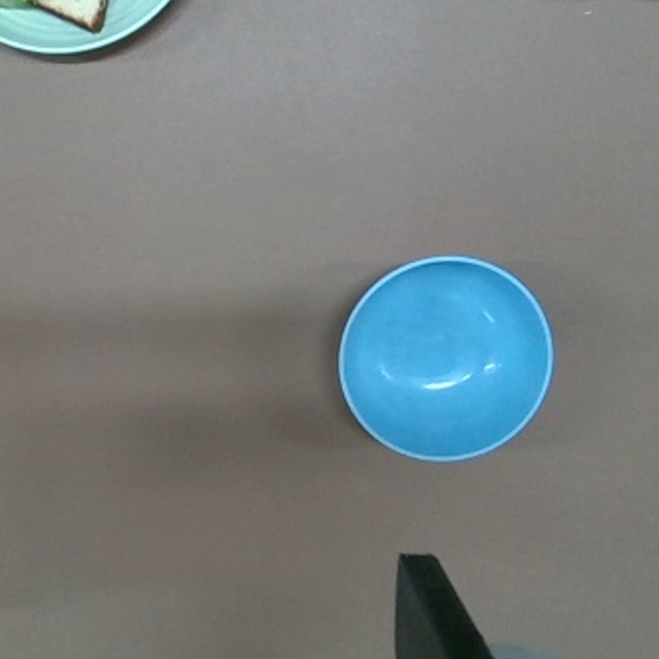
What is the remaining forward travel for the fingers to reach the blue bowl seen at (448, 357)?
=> 36.8 cm
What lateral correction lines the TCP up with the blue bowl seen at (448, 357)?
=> right: 16.7 cm
